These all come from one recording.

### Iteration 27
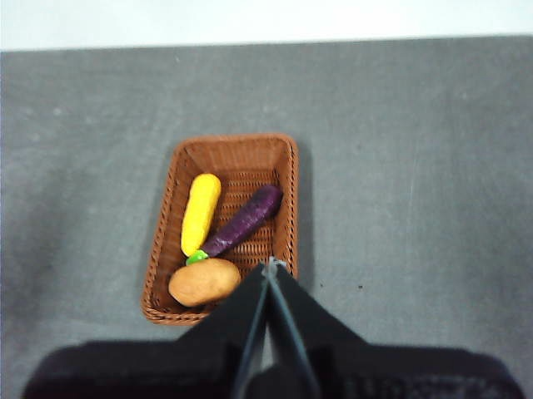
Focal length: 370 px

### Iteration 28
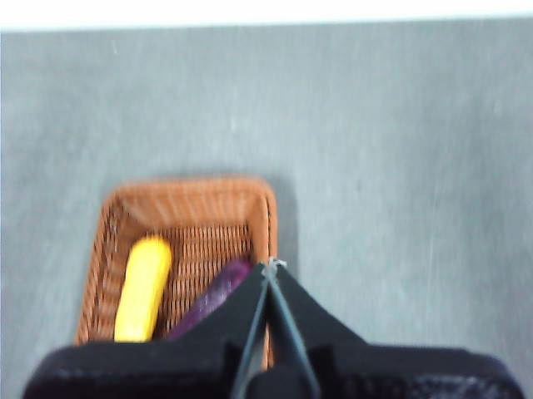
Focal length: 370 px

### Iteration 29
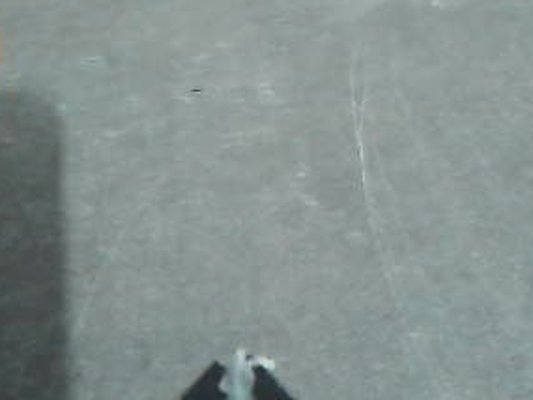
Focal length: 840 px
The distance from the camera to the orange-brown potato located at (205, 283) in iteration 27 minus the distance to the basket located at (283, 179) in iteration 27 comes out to -10.6 centimetres.
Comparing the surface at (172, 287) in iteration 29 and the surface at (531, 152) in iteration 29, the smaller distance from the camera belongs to the surface at (172, 287) in iteration 29.
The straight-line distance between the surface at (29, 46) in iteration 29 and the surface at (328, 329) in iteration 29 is 32.1 centimetres.
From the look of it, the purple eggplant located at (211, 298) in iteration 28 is 37.8 centimetres from the camera.
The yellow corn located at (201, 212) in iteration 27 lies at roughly 53.0 centimetres from the camera.
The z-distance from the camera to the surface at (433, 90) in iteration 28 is 52.4 centimetres.
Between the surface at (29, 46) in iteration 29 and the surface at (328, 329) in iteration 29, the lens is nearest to the surface at (328, 329) in iteration 29.
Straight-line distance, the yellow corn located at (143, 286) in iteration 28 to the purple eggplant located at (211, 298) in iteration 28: 7.2 centimetres.
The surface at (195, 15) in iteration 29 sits 59.0 centimetres from the camera.
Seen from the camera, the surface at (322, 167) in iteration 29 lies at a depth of 42.0 centimetres.
